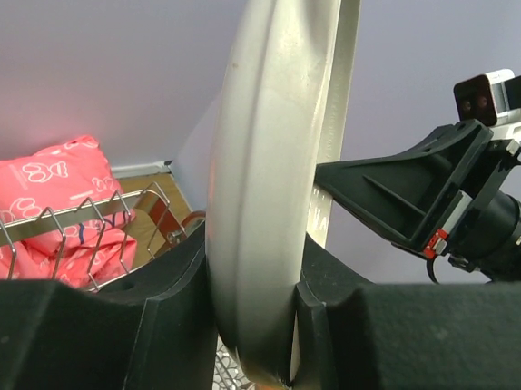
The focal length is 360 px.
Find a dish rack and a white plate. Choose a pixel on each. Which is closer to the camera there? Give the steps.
Dish rack: at (150, 199), depth ~ 33.2 cm
White plate: at (287, 83), depth ~ 8.0 cm
Comparison: 8.0 < 33.2
Closer to the camera: white plate
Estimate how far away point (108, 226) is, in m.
0.622
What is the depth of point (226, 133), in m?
0.084
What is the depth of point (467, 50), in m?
0.530
